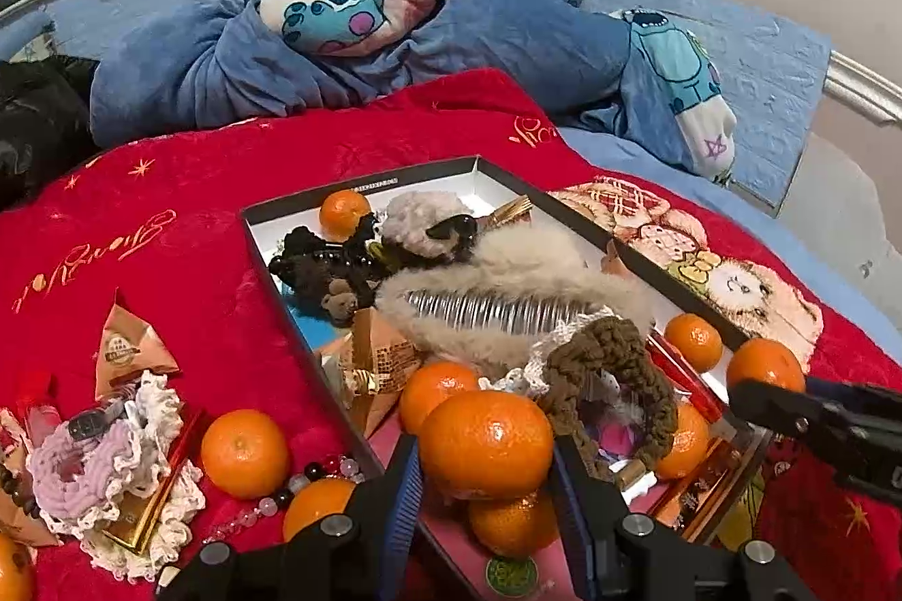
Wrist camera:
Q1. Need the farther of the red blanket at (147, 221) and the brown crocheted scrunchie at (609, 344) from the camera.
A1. the red blanket

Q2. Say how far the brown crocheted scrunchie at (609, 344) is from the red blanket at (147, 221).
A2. 16 in

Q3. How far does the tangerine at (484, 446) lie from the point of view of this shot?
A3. 4 in

